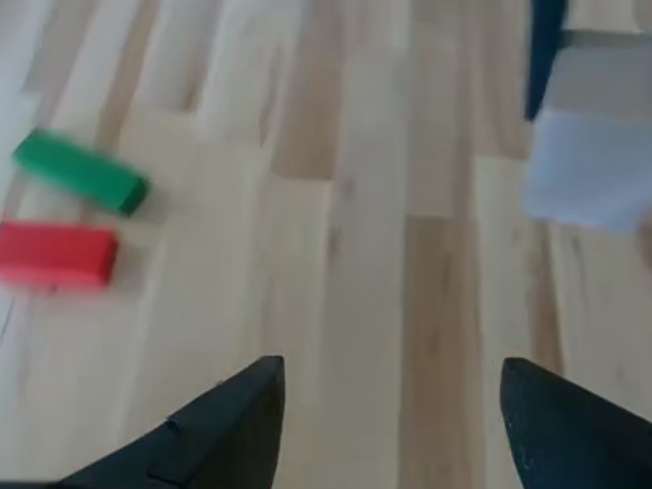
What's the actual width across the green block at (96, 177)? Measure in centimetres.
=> around 2.6 centimetres
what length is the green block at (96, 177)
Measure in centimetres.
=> around 7.9 centimetres
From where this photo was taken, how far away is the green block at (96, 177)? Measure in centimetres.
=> around 29.4 centimetres
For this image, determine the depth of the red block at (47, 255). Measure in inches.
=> around 10.7 inches
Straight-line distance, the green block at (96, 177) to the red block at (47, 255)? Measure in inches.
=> around 2.1 inches
